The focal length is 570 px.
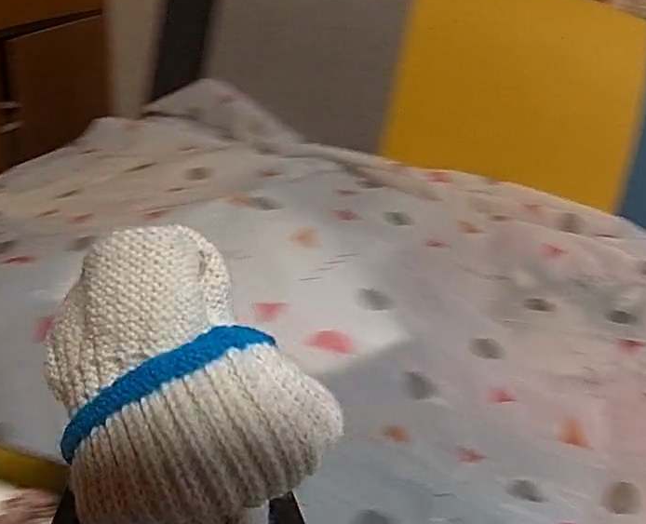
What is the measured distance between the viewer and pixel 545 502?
414mm

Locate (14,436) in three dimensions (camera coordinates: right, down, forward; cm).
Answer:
(-22.8, 12.9, 36.7)

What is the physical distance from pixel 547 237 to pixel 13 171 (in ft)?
2.614

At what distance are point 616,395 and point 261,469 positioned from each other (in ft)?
1.757

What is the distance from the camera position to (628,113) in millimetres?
743

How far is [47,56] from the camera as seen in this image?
4.016ft

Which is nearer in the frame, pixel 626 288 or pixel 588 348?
pixel 588 348

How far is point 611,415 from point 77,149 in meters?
0.868

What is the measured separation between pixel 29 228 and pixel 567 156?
0.748 metres

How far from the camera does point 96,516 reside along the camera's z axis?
0.077 meters

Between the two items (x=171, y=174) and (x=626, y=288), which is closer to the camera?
(x=626, y=288)

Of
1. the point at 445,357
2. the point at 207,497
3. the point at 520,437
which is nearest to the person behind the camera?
the point at 207,497

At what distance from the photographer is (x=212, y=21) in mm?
1014

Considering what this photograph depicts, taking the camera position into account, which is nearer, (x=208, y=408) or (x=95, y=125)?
(x=208, y=408)

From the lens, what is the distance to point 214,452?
7.9cm

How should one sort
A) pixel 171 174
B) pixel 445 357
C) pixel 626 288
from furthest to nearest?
pixel 171 174 > pixel 626 288 > pixel 445 357

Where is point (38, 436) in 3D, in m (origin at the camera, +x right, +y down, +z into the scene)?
(-0.208, 0.129, 0.370)

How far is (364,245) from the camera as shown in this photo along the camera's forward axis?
639 millimetres

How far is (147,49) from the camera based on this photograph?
138.6cm

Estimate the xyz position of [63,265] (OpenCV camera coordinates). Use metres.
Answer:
(-0.259, 0.000, 0.534)

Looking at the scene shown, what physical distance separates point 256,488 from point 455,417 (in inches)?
17.38

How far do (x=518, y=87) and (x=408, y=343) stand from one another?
48.5cm

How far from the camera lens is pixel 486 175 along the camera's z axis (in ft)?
2.813
